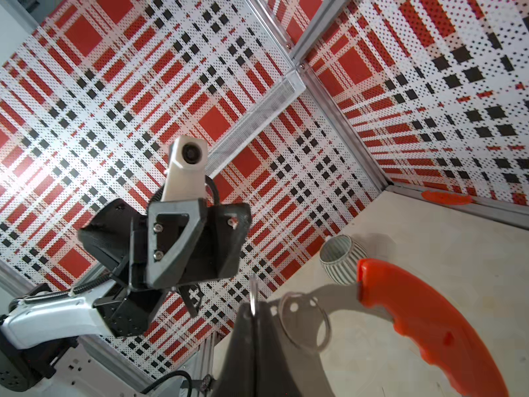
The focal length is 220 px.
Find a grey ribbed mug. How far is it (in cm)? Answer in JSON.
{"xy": [341, 245], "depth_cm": 54.7}
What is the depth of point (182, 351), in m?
0.773
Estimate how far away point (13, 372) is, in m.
0.328
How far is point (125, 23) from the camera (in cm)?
59.4
